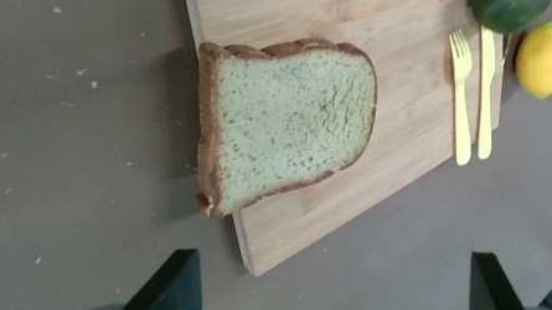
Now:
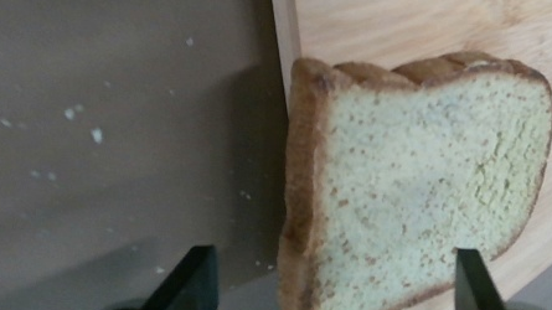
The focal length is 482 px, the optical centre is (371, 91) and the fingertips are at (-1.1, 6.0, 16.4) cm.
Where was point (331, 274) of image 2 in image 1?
[227, 163]
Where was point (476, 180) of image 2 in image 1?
[321, 115]
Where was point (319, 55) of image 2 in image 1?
[215, 41]
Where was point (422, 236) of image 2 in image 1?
[286, 147]
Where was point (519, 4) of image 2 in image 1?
[348, 8]
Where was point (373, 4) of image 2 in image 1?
[246, 12]
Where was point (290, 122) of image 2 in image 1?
[200, 77]
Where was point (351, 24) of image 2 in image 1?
[233, 23]
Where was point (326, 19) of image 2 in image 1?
[218, 21]
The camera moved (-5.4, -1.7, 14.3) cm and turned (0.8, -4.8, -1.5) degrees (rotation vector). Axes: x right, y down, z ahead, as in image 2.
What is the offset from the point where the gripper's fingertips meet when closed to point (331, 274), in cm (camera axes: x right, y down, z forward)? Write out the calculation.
Same point in image 1: (227, 163)
Lens distortion: small
Without the rotation = (227, 163) rotated by (-0.8, 4.8, 1.5) degrees = (268, 165)
Parallax in y = 165 - 274 = -109 px
Pixels from centre = 165 - 91 = 74 px
Depth = (focal length * move down - pixels from centre * move ahead) / parallax = (482 * (-1.7) - 74 * 14.3) / (-109) = (-819.4 - 1058.2) / (-109) = -1877.6 / (-109) = 17.2 cm
Right of the camera = (x - centre x) * depth / focal length = (331 - 371) * 17.2 / 482 = -1.4 cm
Down from the camera = (y - centre y) * depth / focal length = (274 - 91) * 17.2 / 482 = 6.5 cm
From the fingertips = (right, down, depth) - fingertips = (-1.4, 6.5, 17.2) - (-1.1, 6.0, 16.4) = (-0.3, 0.5, 0.8) cm
Would the fingertips close on that exact spot? maybe
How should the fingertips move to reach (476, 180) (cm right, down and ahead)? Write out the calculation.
Same point in image 1: (321, 115)
Lens distortion: small
Without the rotation = (321, 115) rotated by (-0.8, 4.8, 1.5) degrees = (361, 121)
Parallax in x = 361 - 476 = -115 px
Pixels from centre = 361 - 371 = -10 px
Depth = (focal length * move right - pixels from centre * move ahead) / parallax = (482 * (-5.4) - (-10) * 14.3) / (-115) = (-2602.8 - (-143)) / (-115) = -2459.8 / (-115) = 21.4 cm
Right of the camera = (x - centre x) * depth / focal length = (476 - 371) * 21.4 / 482 = 4.7 cm
Down from the camera = (y - centre y) * depth / focal length = (180 - 91) * 21.4 / 482 = 4.0 cm
From the fingertips = (right, down, depth) - fingertips = (4.7, 4.0, 21.4) - (-1.1, 6.0, 16.4) = (5.8, -2.0, 5.0) cm
Would the fingertips close on that exact spot? no
